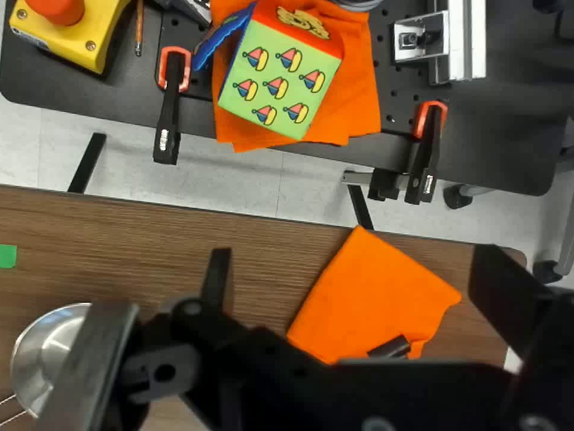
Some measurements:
### closer to camera: pixel (x=74, y=70) or pixel (x=186, y=151)?
pixel (x=74, y=70)

### Find the distance between pixel (x=19, y=195) and pixel (x=74, y=70).
0.138 meters

### Need the farther of pixel (x=205, y=203) and pixel (x=226, y=91) from the camera.
pixel (x=205, y=203)

### Using depth, how far is pixel (x=547, y=342) from pixel (x=186, y=151)?
1.065 meters

### Where along the depth axis is pixel (x=435, y=415), counting from the camera?
0.082 meters

### is pixel (x=19, y=195) closer than 0.2 meters to the camera
(Y/N)
N

### what is distance of pixel (x=547, y=342) to the camera
0.096 meters

